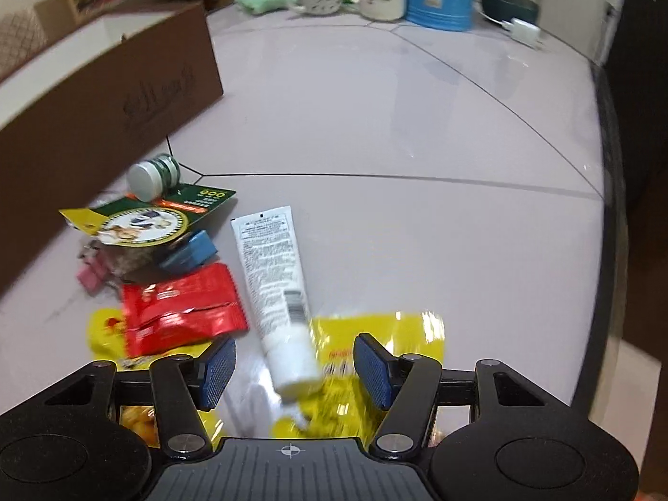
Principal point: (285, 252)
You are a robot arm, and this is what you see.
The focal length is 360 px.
- Give me the signed offset of the white tube from the camera along each of the axes x right, y down, z forward, in cm.
= (-0.9, 1.3, 21.1)
- in camera coordinates (x right, y down, z forward), what is the position of the red sachet? use cm.
= (-6.6, 3.4, 20.7)
